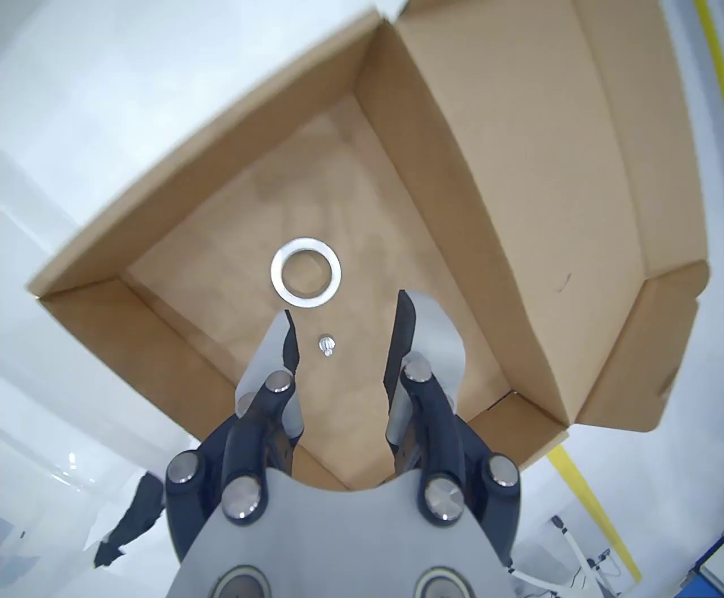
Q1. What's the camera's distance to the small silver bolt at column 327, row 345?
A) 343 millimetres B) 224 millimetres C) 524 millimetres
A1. B

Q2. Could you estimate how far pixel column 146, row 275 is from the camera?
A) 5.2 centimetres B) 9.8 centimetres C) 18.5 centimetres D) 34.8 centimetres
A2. C

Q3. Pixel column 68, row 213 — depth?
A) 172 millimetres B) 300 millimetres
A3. A

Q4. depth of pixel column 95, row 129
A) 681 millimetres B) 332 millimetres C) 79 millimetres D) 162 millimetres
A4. D

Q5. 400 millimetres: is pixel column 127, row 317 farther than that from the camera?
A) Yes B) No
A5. B

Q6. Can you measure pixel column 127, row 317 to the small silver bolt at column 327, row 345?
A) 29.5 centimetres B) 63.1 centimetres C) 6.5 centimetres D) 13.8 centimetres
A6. D

